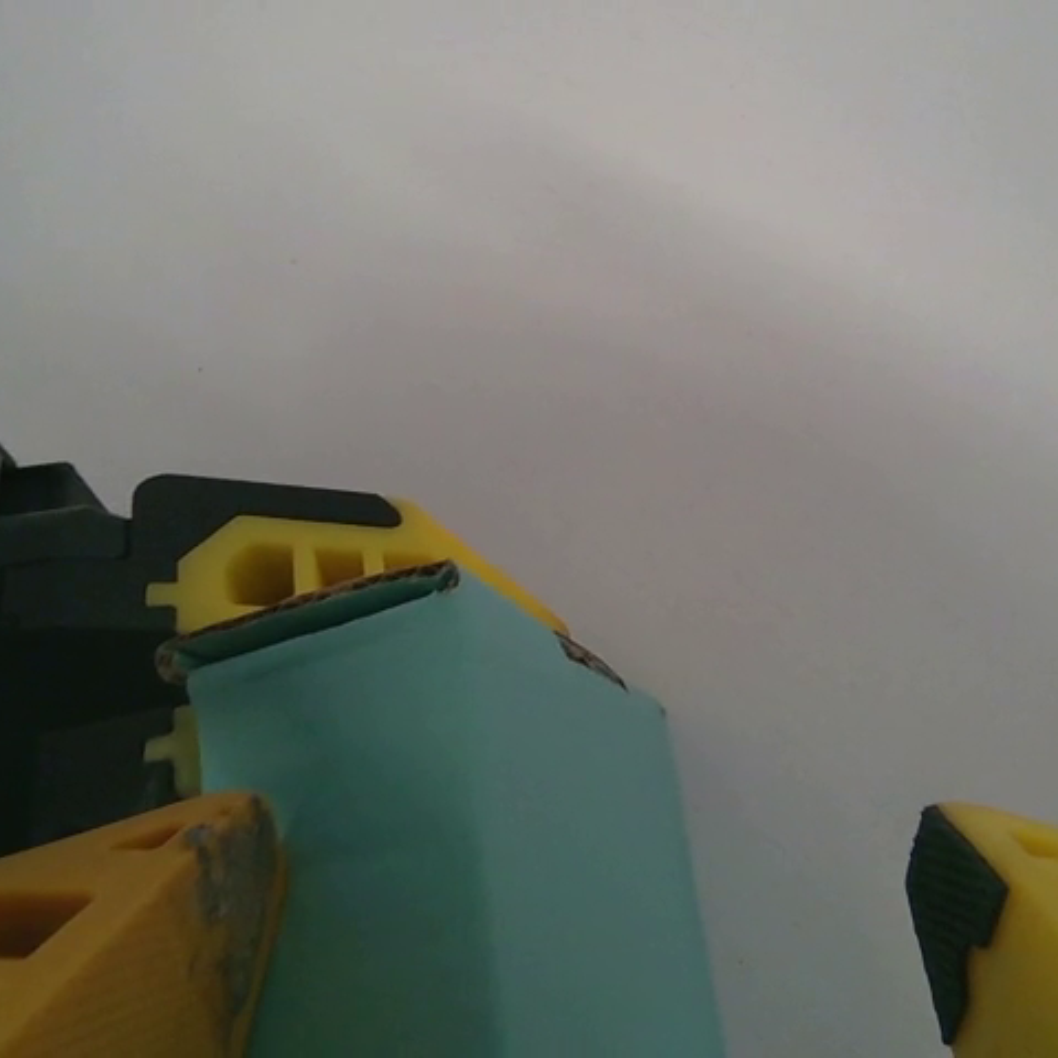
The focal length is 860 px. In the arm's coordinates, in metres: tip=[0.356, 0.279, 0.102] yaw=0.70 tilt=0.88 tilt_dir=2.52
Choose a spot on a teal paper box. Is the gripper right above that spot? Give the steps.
Teal paper box: at (477, 860)
Spot straight below the gripper: (731, 864)
Error right in the image ≈ -0.010 m
Error up in the image ≈ -0.001 m
Image right, in the arm's axes = (cos(yaw), sin(yaw)) = (cos(0.70), sin(0.70)) = (0.765, 0.644)
Image up, in the arm's axes = (-sin(yaw), cos(yaw)) = (-0.644, 0.765)
Move = error right × image right + error up × image up = -0.010 × (0.765, 0.644) + (-0.001) × (-0.644, 0.765) = (-0.007, -0.007) m
Goal = tip + move = (0.356, 0.279) + (-0.007, -0.007) = (0.349, 0.272) m
Length of the move = √((-0.007)² + (-0.007)²) = 0.010 m
Lined up (within 0.02 m)? 0.010 < 0.02, so yes
